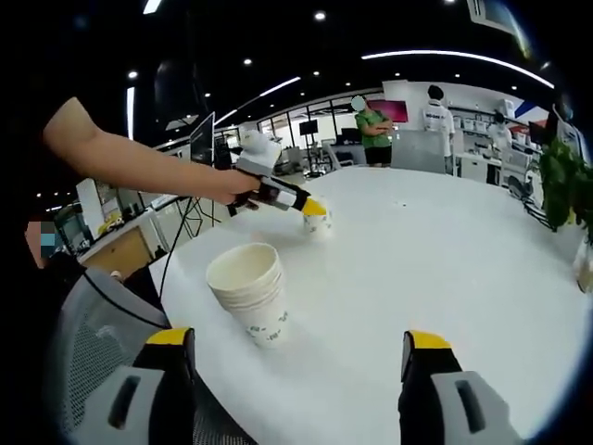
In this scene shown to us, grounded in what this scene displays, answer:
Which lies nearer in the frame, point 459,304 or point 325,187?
point 459,304

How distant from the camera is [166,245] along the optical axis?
5.282 feet

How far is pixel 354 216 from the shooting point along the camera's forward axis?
0.494 metres

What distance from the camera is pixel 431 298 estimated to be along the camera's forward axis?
0.713ft

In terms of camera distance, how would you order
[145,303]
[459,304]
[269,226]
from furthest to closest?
[269,226]
[145,303]
[459,304]

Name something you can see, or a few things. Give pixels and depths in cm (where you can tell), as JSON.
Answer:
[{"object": "mesh chair", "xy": [93, 362]}, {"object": "single cup", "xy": [320, 224], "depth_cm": 40.0}]

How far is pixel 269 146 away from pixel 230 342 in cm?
30.8

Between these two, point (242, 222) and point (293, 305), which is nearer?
point (293, 305)

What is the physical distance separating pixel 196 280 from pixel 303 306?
23.7 cm

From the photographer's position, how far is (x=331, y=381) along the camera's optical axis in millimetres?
158

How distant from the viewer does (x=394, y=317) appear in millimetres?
212

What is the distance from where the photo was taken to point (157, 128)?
140.10 inches

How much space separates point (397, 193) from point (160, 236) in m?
1.950

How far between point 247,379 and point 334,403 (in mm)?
97

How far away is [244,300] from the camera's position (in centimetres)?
16.0

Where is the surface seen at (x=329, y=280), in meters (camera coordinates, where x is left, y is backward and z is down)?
(-0.050, -0.300, 0.067)

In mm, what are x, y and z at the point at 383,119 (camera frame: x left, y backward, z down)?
(-963, -1744, -1340)

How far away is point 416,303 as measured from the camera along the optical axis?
0.720ft
